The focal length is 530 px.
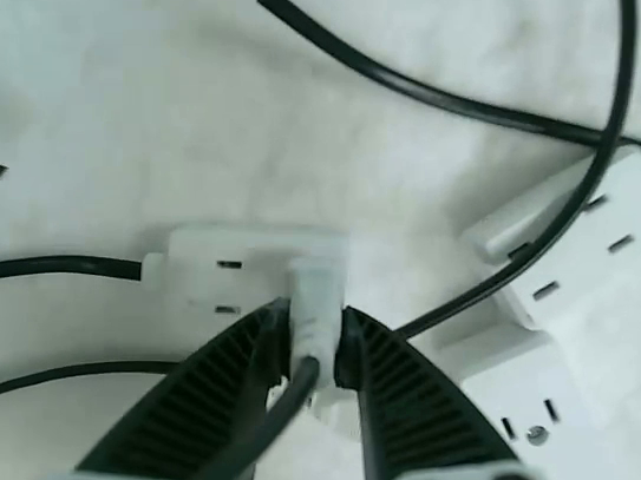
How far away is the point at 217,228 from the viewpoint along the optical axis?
149mm

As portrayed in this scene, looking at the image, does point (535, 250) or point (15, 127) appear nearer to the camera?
point (535, 250)

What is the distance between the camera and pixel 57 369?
0.157 metres

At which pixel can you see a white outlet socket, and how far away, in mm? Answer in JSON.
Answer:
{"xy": [218, 265], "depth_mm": 149}

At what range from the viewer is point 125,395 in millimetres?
158

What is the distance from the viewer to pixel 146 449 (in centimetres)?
8.6

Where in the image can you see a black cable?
[423,89]

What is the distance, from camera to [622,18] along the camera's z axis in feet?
0.437

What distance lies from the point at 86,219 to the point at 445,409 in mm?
110

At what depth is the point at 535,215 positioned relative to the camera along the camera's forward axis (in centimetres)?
12.3

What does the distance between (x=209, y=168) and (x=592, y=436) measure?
123 mm

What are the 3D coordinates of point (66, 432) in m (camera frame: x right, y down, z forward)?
(-0.075, 0.057, 0.161)

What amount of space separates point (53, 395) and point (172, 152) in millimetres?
80

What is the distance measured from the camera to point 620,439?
0.150 metres

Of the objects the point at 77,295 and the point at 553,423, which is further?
the point at 77,295

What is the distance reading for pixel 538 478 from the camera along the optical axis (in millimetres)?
76

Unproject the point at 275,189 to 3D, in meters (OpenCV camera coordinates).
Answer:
(-0.012, -0.014, 0.147)

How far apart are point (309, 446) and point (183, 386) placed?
6.9 centimetres

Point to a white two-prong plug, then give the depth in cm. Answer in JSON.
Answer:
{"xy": [313, 289], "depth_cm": 13.6}
